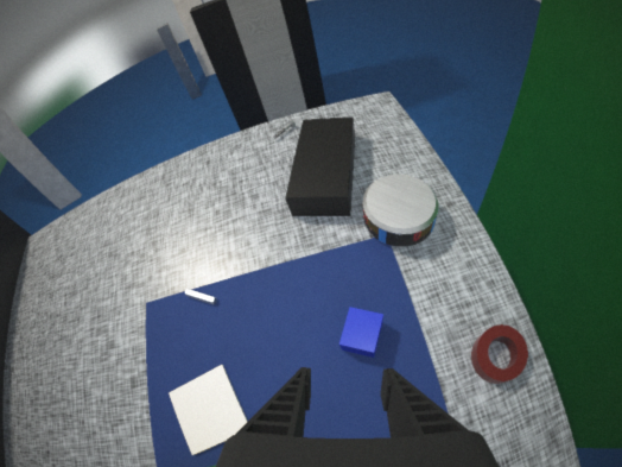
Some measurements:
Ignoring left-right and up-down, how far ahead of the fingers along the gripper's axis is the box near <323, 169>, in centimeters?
25.3 cm.

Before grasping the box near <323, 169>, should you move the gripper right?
no

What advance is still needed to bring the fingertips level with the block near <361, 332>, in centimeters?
Around 12.7 cm to go.

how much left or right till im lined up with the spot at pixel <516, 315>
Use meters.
Estimate: 0.191 m right.

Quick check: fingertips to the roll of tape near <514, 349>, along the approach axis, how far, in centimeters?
About 10.6 cm, forward only.

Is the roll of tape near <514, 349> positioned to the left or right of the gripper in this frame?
The roll of tape near <514, 349>? right.

